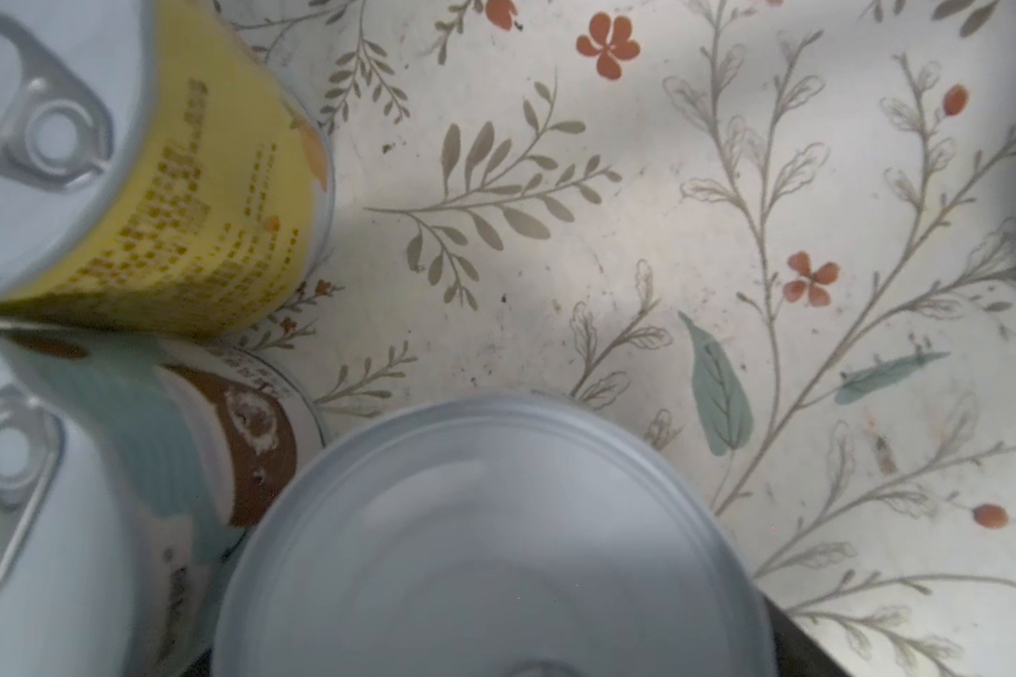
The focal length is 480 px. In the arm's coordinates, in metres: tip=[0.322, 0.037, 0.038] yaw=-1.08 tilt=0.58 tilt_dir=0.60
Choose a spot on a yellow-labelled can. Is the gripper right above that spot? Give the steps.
Yellow-labelled can: pixel (47, 128)
Spot straight below the gripper: (512, 609)
Error right in the picture ~ -0.069 m
Error up in the picture ~ 0.078 m
Picture right, in the arm's axes = (cos(yaw), sin(yaw)) = (cos(-1.08), sin(-1.08)) = (0.471, -0.882)
Picture up, in the arm's axes = (-sin(yaw), cos(yaw)) = (0.882, 0.471)
Move = error right * picture right + error up * picture up = -0.069 * (0.471, -0.882) + 0.078 * (0.882, 0.471) = (0.036, 0.098) m
Goal = tip + move = (0.322, 0.037) + (0.036, 0.098) = (0.358, 0.135) m
Length of the move = sqrt(0.036**2 + 0.098**2) = 0.104 m
Lined up (within 0.02 m)? 0.104 >= 0.02, so no
